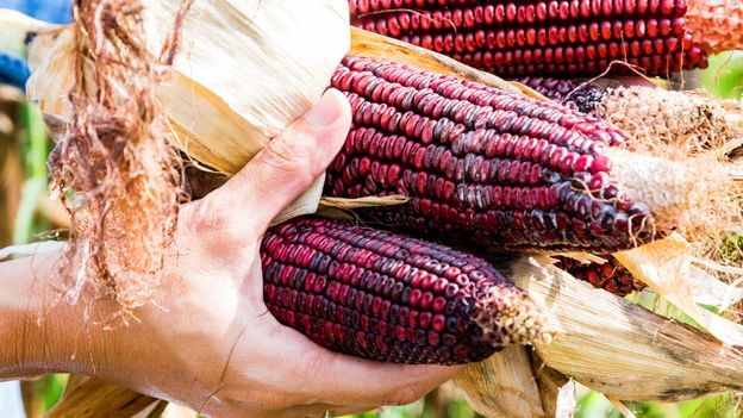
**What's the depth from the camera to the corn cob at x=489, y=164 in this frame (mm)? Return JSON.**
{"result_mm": 547}

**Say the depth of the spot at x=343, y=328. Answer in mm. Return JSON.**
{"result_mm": 562}

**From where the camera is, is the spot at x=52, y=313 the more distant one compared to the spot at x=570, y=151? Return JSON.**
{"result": true}

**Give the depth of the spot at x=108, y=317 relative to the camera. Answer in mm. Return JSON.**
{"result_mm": 591}

